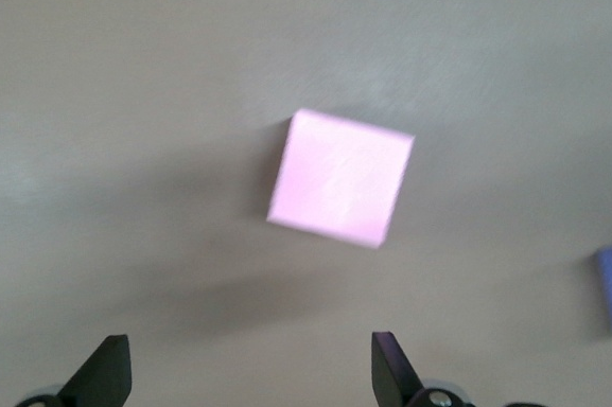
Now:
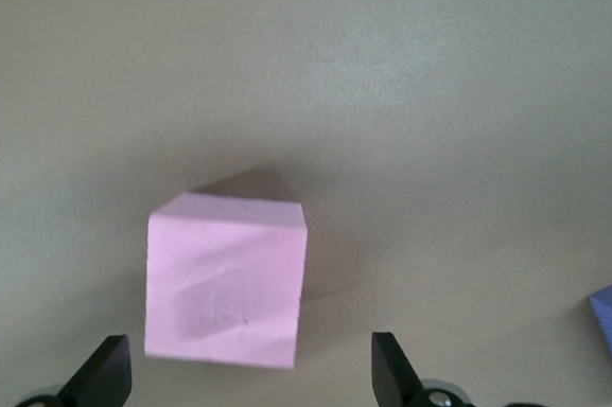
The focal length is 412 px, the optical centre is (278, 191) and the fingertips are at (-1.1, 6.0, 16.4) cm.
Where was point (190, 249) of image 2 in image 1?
[321, 142]
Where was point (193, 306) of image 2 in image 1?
[314, 186]
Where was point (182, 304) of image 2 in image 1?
[307, 182]
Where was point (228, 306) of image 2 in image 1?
[341, 190]
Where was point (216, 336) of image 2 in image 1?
[327, 211]
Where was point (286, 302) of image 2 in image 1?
[385, 194]
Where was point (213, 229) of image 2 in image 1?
[341, 130]
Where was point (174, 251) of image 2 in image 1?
[308, 141]
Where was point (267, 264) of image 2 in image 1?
[376, 163]
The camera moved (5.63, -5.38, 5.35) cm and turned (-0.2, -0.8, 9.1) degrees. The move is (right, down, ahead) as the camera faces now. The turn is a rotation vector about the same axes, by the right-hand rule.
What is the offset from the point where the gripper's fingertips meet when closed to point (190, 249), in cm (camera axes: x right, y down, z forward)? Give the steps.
Same point in image 1: (321, 142)
Lens distortion: small
Corrected for the turn = (321, 142) rotated by (0.2, 0.8, -9.1) degrees = (318, 134)
Disparity in x = 318 - 190 = 128 px
Pixels from centre = 318 - 278 = 40 px
Depth = (focal length * move right - pixels from centre * move ahead) / disparity = (412 * 5.63 - 40 * 5.35) / 128 = (2319.56 - 214) / 128 = 2105.56 / 128 = 16.4 cm
Right of the camera = (x - centre x) * depth / focal length = (190 - 278) * 16.4 / 412 = -3.5 cm
Down from the camera = (y - centre y) * depth / focal length = (249 - 191) * 16.4 / 412 = 2.3 cm
From the fingertips = (right, down, depth) - fingertips = (-3.5, 2.3, 16.4) - (-1.1, 6.0, 16.4) = (-2.4, -3.7, 0.0) cm
Between the fingers? no
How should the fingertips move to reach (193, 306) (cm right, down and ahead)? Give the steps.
Same point in image 1: (314, 186)
Lens distortion: small
Corrected for the turn = (314, 186) rotated by (0.2, 0.8, -9.1) degrees = (318, 178)
Disparity in y = 178 - 306 = -128 px
Pixels from centre = 178 - 191 = -13 px
Depth = (focal length * move down - pixels from centre * move ahead) / disparity = (412 * (-5.38) - (-13) * 5.35) / (-128) = (-2216.56 - (-69.55)) / (-128) = -2147.01 / (-128) = 16.8 cm
Right of the camera = (x - centre x) * depth / focal length = (193 - 278) * 16.8 / 412 = -3.5 cm
Down from the camera = (y - centre y) * depth / focal length = (306 - 191) * 16.8 / 412 = 4.7 cm
From the fingertips = (right, down, depth) - fingertips = (-3.5, 4.7, 16.8) - (-1.1, 6.0, 16.4) = (-2.4, -1.3, 0.4) cm
Between the fingers? maybe
